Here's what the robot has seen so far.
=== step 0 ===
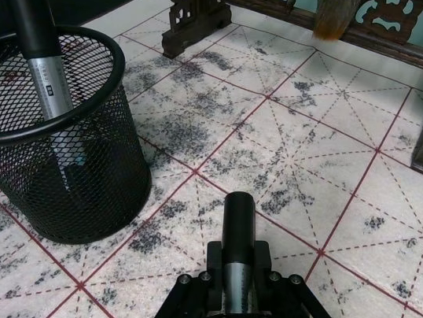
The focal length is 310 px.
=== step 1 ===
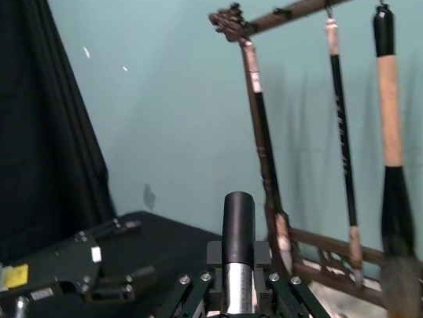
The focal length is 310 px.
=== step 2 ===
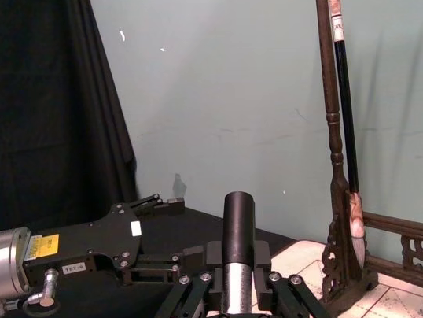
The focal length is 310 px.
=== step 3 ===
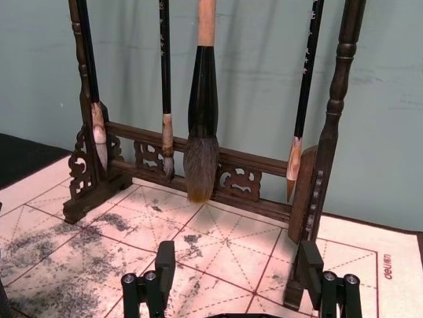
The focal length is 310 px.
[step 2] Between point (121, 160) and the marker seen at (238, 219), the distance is 757 mm.
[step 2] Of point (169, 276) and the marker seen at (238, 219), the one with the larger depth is point (169, 276).
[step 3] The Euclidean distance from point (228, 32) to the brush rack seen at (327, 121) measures 183 mm.
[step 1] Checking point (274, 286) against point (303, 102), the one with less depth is point (274, 286).
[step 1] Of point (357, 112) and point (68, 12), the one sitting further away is point (68, 12).
